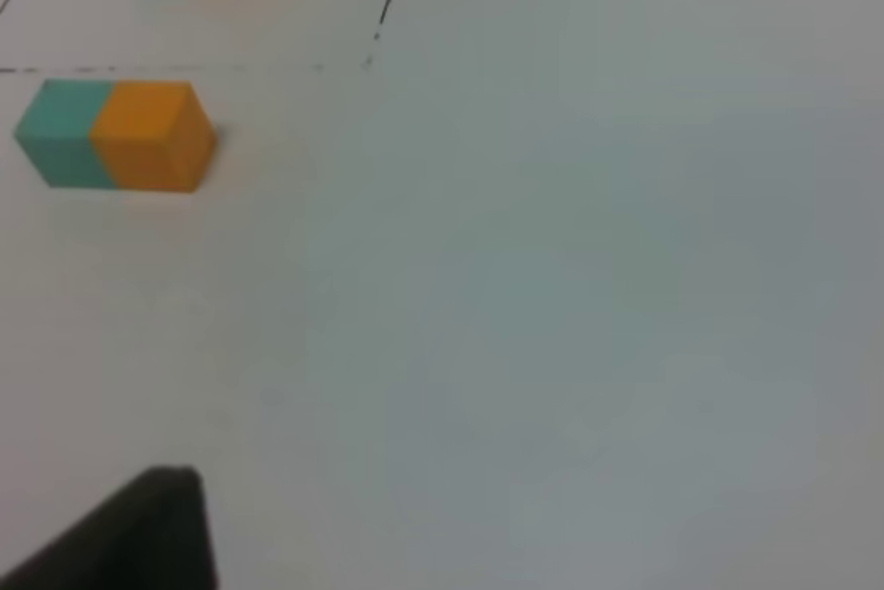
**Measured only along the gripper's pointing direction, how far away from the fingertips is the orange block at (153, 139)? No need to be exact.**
Estimated 35cm.

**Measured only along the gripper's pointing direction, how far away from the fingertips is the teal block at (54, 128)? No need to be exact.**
Estimated 37cm.

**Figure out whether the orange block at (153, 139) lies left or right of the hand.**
Left for the orange block at (153, 139).

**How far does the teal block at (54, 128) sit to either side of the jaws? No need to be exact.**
Something like 21cm to the left.

